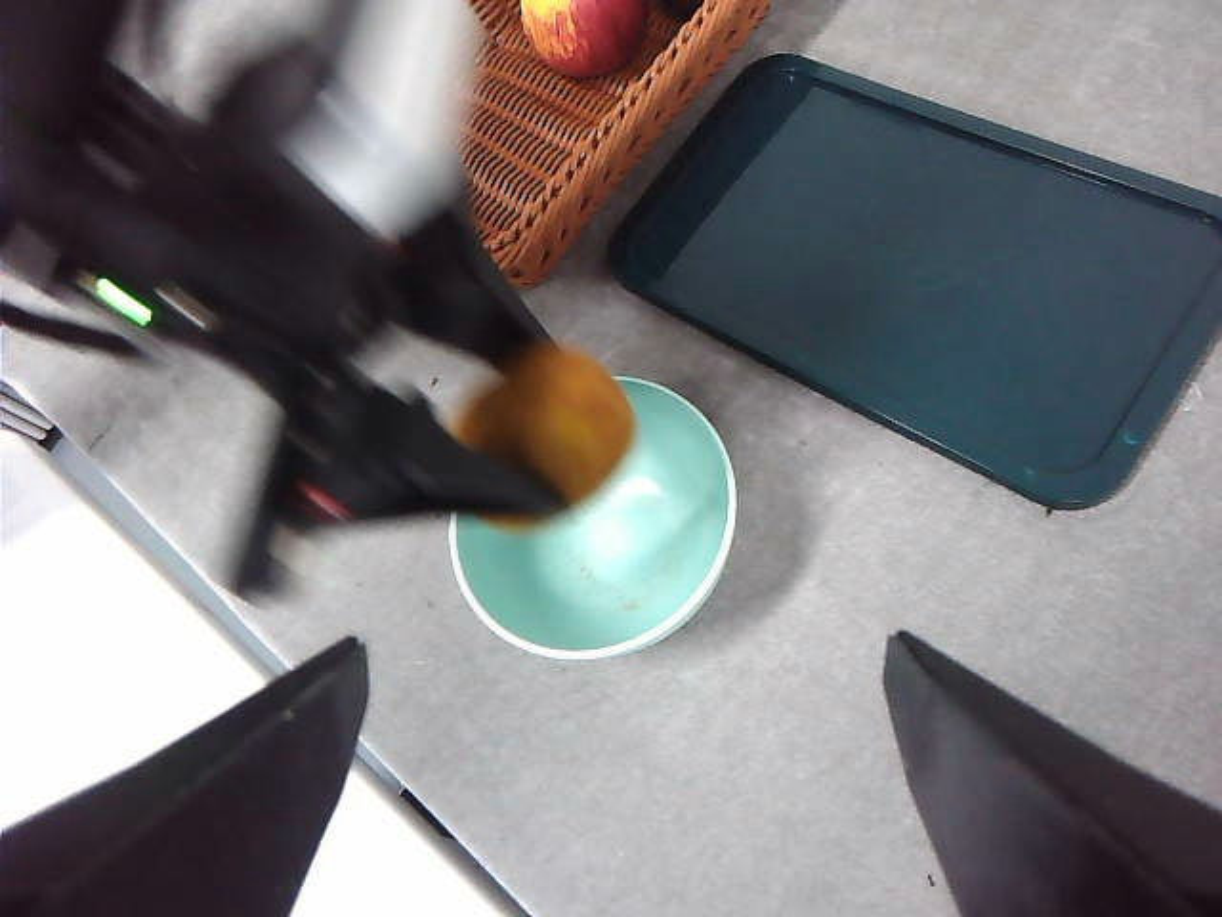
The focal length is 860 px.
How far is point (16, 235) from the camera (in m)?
0.207
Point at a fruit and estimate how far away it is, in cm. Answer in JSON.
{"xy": [550, 423], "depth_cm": 27.0}
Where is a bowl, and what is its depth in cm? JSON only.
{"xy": [659, 554], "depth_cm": 38.9}
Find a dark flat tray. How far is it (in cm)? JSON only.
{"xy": [917, 268], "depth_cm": 40.8}
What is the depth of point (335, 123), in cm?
19.3
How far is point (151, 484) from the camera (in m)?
0.482
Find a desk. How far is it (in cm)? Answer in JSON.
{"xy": [841, 690], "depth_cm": 34.6}
